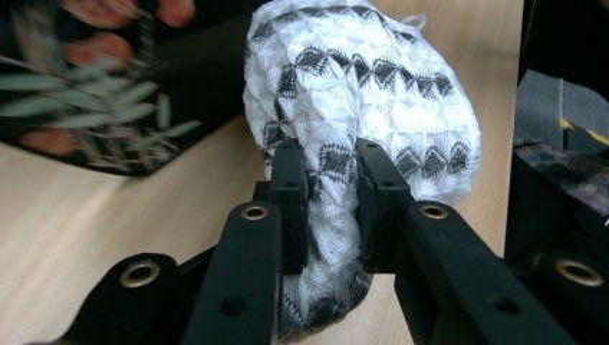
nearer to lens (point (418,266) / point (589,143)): point (418,266)
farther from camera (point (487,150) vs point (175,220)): point (487,150)
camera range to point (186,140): 0.176 m
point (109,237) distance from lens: 0.152 m
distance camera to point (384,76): 0.115 m
